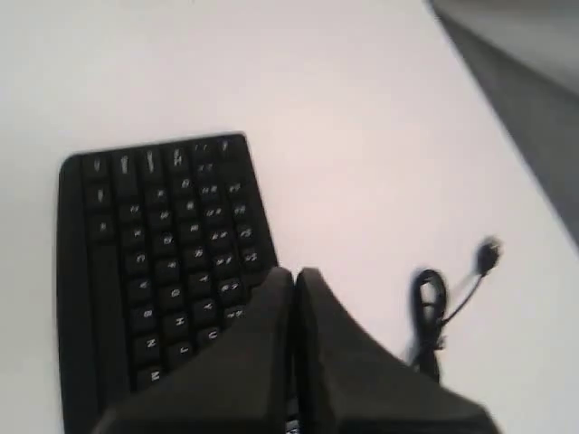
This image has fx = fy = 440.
Is the keyboard @ 154,254 located on the left relative to the gripper in this image? -> yes
Tell me how much farther the gripper must advance to line up with the keyboard @ 154,254. -> roughly 17.7 centimetres
